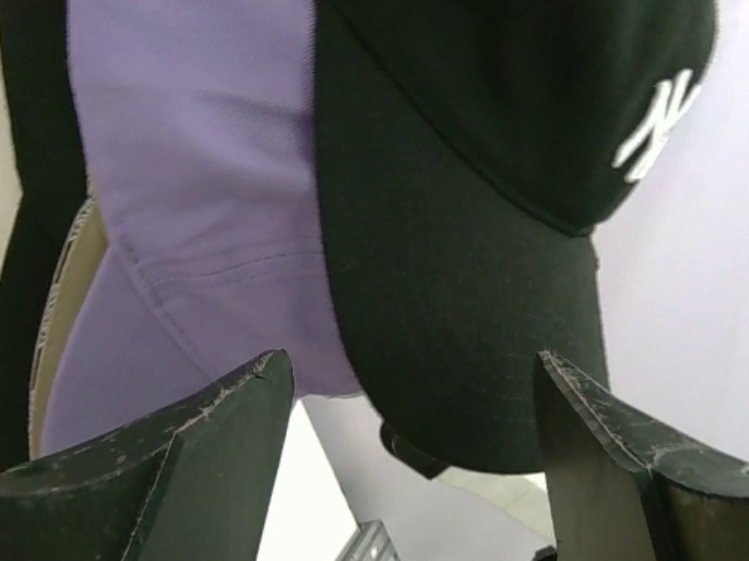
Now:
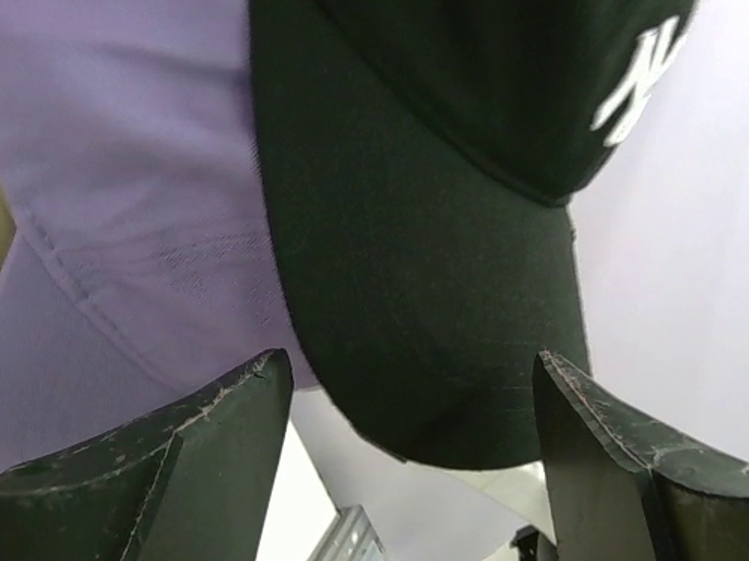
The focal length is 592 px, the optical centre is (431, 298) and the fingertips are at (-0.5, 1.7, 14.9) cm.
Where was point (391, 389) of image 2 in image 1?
[426, 396]
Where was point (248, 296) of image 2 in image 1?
[301, 307]
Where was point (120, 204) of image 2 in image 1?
[199, 224]
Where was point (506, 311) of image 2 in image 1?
[530, 329]
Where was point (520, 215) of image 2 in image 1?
[545, 243]
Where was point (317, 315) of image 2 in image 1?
[360, 326]
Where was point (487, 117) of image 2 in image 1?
[518, 159]
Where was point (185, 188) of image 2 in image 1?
[254, 210]
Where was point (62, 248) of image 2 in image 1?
[145, 262]
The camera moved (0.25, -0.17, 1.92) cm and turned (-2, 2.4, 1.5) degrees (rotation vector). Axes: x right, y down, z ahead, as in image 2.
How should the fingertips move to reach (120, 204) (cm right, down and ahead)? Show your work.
Same point in image 1: (199, 224)
Lens distortion: small
With the camera's turn undone = (199, 224) rotated by (2, -2.4, -1.5) degrees = (166, 208)
Shift in x = 166 − 120 = 46 px
Pixels from centre = 166 − 431 = -265 px
Depth = (focal length × move right − pixels from centre × move ahead) ÷ shift = (592 × 0.25 − (-265) × 1.92) ÷ 46 = (148 − (-508.8)) ÷ 46 = 656.8 ÷ 46 = 14.3 cm
Right of the camera = (x − centre x) × depth ÷ focal length = (120 − 431) × 14.3 ÷ 592 = -7.5 cm
Down from the camera = (y − centre y) × depth ÷ focal length = (204 − 298) × 14.3 ÷ 592 = -2.3 cm
From the fingertips = (right, down, depth) − fingertips = (-7.5, -2.3, 14.3) − (-0.5, 1.7, 14.9) = (-7.0, -4.0, -0.6) cm
Between the fingers? no
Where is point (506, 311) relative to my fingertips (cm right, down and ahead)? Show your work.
Same point in image 1: (530, 329)
Lens distortion: small
With the camera's turn undone = (530, 329) rotated by (2, -2.4, -1.5) degrees = (505, 306)
Shift in y = 306 − 311 = -5 px, too small to triangulate
Estimated depth ≈ 15.7 cm
Right of the camera = (x − centre x) × depth ÷ focal length = (506 − 431) × 15.7 ÷ 592 = 2.0 cm
Down from the camera = (y − centre y) × depth ÷ focal length = (311 − 298) × 15.7 ÷ 592 = 0.3 cm
From the fingertips = (right, down, depth) − fingertips = (2.0, 0.3, 15.7) − (-0.5, 1.7, 14.9) = (2.5, -1.4, 0.8) cm
Between the fingers? no
